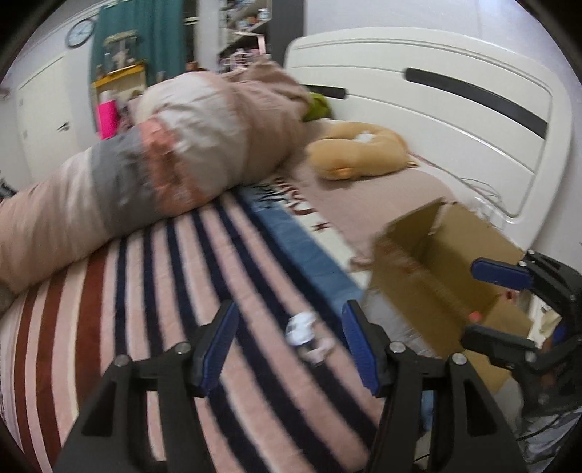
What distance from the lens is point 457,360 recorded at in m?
0.061

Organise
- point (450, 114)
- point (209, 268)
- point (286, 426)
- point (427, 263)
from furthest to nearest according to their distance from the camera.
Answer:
point (450, 114), point (209, 268), point (427, 263), point (286, 426)

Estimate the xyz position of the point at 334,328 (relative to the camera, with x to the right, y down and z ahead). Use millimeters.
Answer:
(66, 123, 314)

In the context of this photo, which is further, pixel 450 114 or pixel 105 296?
pixel 450 114

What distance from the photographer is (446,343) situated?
0.528ft

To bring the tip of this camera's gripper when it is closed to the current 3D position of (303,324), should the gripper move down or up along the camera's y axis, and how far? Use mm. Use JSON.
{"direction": "down", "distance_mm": 76}

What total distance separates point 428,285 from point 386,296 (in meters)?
0.079

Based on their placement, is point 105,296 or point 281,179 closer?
point 105,296

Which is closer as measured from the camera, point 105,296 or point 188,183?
point 105,296

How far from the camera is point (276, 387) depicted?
0.247 metres

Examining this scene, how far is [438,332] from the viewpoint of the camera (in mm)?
168

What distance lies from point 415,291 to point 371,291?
91 millimetres

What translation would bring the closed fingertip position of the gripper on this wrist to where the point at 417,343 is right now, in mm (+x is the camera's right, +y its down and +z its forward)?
(146, 76, 77)

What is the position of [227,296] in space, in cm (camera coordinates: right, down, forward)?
(-10.5, 8.4, 35.8)

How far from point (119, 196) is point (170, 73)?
2402 millimetres

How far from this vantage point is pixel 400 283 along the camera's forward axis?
0.658 ft

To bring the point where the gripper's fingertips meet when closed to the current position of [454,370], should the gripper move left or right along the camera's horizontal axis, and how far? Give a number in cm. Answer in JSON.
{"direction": "right", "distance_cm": 6.2}

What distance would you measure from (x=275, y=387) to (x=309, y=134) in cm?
72.9

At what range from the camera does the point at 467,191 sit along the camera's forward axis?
17.50 inches

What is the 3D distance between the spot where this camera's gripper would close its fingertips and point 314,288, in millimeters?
249

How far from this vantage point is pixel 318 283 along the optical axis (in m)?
0.378

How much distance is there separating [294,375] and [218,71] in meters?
2.927

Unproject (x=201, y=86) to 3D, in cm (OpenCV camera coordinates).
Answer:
(-21.0, -38.0, 39.8)

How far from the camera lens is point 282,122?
522mm

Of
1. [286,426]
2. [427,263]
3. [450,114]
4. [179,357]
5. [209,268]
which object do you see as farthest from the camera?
[450,114]

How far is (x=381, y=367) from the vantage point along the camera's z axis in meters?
0.068

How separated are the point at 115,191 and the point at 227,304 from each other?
474 mm
